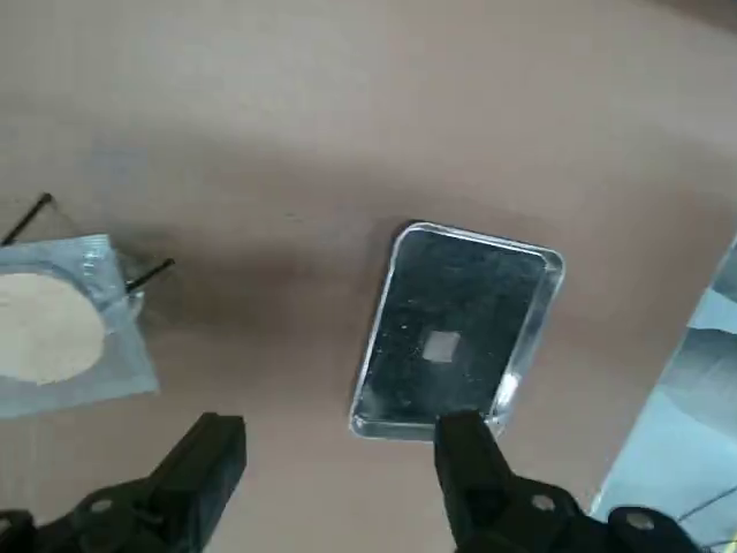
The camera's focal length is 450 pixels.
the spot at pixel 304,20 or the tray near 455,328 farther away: the tray near 455,328
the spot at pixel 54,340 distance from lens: 30.1 cm
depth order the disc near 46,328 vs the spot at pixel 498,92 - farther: the spot at pixel 498,92
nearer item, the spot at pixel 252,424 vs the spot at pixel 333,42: the spot at pixel 333,42
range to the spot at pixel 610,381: 60.0 cm
